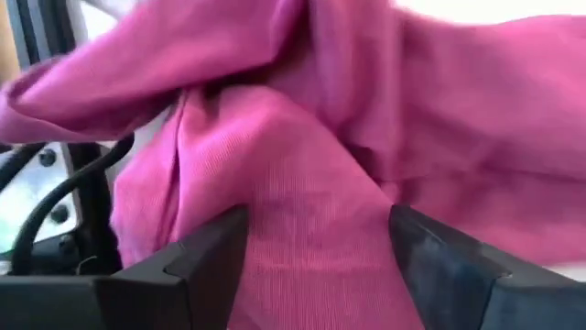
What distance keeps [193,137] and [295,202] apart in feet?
0.130

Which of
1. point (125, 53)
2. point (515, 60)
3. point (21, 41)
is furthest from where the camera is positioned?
point (21, 41)

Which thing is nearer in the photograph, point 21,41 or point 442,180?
point 442,180

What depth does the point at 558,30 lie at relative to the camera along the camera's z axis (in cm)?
12.5

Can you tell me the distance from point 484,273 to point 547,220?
0.102 metres

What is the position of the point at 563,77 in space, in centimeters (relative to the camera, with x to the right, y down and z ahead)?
(11.1, -3.7, 12.1)

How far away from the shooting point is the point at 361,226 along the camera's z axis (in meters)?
0.108

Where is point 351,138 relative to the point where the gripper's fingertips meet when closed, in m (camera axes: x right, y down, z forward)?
(0.013, -0.031, 0.012)

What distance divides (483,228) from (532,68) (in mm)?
70

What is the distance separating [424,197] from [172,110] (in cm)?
10.9

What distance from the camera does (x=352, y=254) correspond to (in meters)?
0.108

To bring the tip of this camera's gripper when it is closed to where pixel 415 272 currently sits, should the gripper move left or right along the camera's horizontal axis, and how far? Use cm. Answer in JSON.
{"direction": "right", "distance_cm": 2.6}

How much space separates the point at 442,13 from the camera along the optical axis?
166mm

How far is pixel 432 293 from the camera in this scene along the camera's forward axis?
80mm

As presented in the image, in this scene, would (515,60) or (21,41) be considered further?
(21,41)

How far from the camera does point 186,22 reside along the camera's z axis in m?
0.098

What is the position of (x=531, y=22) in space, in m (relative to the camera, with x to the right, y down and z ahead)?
(0.101, -0.062, 0.125)

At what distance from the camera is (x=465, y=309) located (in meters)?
0.068

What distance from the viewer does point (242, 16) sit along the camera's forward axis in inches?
3.93

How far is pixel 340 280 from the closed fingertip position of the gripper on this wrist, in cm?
2.2

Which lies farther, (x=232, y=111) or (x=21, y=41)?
(x=21, y=41)

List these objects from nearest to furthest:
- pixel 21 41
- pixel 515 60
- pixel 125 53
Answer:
pixel 125 53
pixel 515 60
pixel 21 41

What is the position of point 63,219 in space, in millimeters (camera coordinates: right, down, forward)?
(-120, 27, 152)

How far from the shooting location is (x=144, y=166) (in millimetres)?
97

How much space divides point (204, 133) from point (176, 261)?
0.047 metres

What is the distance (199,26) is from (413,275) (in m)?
0.106

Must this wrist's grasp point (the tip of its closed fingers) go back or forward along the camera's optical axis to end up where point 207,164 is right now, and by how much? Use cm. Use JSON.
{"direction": "back", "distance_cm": 2.0}
